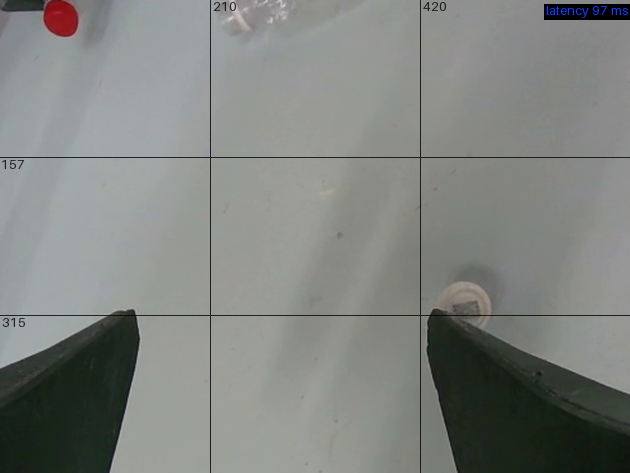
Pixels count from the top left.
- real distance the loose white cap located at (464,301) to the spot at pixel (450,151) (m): 0.102
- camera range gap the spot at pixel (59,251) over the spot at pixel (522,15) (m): 0.132
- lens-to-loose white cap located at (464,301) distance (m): 0.304
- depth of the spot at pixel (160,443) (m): 0.368
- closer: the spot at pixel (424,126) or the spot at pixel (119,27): spot at pixel (424,126)
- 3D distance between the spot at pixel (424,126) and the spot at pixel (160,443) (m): 0.304
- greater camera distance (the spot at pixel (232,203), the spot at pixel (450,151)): spot at pixel (232,203)
